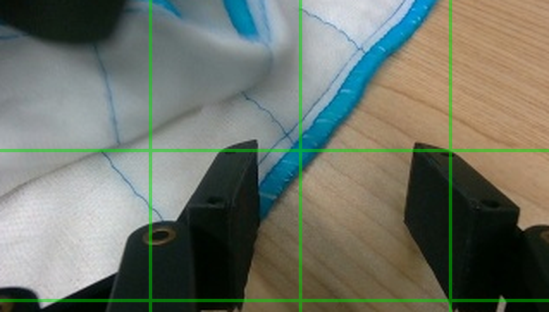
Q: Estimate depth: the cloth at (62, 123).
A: about 11.7 centimeters
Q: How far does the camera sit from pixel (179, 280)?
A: about 5.8 centimeters
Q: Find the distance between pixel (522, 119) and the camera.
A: about 12.0 centimeters
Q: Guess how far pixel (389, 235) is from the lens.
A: about 10.5 centimeters
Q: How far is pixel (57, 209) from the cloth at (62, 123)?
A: about 2.6 centimeters
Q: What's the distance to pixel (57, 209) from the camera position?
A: about 11.6 centimeters
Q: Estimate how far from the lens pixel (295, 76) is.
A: about 13.4 centimeters
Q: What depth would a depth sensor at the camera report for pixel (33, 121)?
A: about 11.7 centimeters
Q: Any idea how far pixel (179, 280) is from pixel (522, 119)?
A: about 11.9 centimeters
